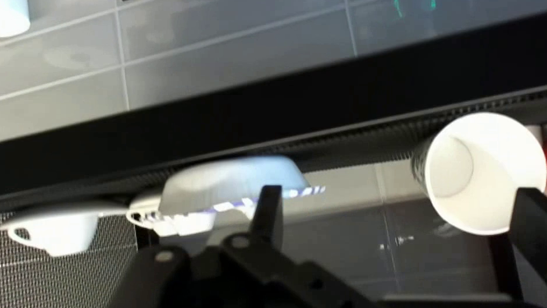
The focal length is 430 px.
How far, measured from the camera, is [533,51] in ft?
0.85

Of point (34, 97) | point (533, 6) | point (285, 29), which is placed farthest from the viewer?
point (34, 97)

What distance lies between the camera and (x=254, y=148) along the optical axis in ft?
1.04

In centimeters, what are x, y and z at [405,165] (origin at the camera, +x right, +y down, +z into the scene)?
(19.0, 1.7, 59.8)

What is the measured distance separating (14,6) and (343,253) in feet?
2.09

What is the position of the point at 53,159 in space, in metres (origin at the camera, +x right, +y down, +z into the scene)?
(-0.177, 0.005, 0.365)

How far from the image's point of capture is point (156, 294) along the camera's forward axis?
0.314ft

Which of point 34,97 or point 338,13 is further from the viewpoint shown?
point 34,97

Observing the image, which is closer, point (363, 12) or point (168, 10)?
point (363, 12)

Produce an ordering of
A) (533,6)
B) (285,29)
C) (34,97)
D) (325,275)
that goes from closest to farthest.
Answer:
(325,275) < (533,6) < (285,29) < (34,97)

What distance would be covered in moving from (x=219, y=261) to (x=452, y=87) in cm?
22.1

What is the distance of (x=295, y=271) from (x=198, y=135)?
244 millimetres

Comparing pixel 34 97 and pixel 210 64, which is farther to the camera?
pixel 34 97

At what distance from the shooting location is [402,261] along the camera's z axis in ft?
1.95

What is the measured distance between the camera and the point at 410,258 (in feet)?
1.94

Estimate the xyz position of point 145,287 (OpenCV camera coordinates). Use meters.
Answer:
(-0.029, 0.030, 0.099)

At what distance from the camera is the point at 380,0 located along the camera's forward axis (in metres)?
0.61

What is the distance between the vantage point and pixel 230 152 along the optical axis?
0.32 meters

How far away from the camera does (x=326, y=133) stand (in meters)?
0.30

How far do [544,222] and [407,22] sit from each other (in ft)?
1.71

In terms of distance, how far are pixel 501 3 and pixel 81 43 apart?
0.67 metres

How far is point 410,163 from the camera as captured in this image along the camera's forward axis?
1.778 feet

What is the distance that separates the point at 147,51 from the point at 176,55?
2.09 inches
